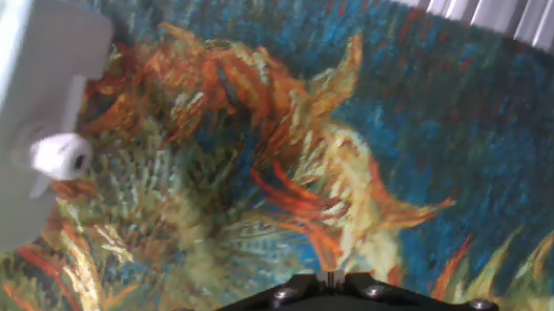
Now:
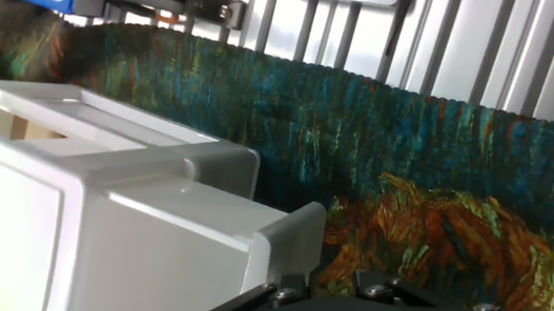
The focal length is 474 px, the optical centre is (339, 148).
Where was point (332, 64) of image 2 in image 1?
out of view
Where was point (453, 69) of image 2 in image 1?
out of view
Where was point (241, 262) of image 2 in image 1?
out of view
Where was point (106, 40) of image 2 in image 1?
out of view
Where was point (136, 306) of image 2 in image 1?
out of view
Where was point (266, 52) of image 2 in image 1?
out of view
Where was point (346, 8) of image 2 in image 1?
out of view
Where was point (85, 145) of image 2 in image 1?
out of view
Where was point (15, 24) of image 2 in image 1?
out of view
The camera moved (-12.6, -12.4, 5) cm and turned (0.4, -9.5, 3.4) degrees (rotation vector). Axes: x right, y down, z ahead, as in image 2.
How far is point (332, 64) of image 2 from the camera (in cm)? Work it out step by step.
Match in image 1: out of view, so can't triangulate
Depth ~ 41.7 cm
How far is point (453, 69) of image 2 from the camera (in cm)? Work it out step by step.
Match in image 1: out of view, so can't triangulate
Depth ~ 38.4 cm
